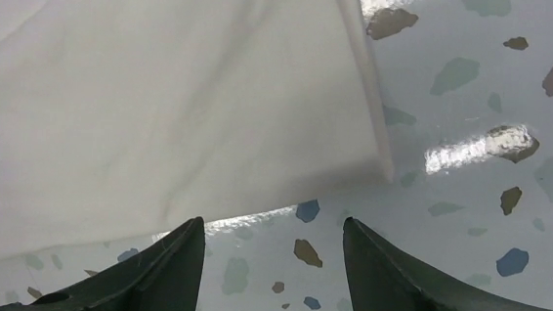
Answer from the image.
Exercise: find the lateral displacement from the fingertips to the white cloth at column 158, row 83.
A: 6.0 cm right
B: 6.0 cm left
-> B: 6.0 cm left
